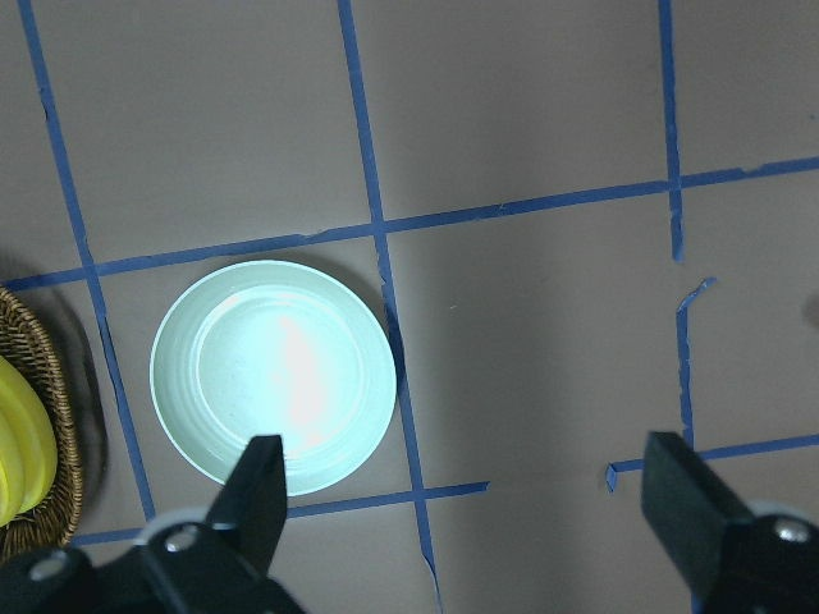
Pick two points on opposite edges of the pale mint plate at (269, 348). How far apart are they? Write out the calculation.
Real span ≈ 19.6 cm
Edges: (151, 355), (394, 396)
Span in the image = √((394 - 151)² + (396 - 355)²) = 246 px
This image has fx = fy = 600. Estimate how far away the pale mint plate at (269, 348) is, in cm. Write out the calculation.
Distance from the camera = focal length × real span / span in the image = 600 × 19.6 / 246 = 47.8 cm
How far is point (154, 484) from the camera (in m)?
0.52
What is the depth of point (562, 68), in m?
0.46
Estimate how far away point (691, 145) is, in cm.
46.9
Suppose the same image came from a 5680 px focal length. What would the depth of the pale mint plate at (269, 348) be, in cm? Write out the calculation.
Distance from the camera = focal length × real span / span in the image = 5680 × 19.6 / 246 = 452.6 cm
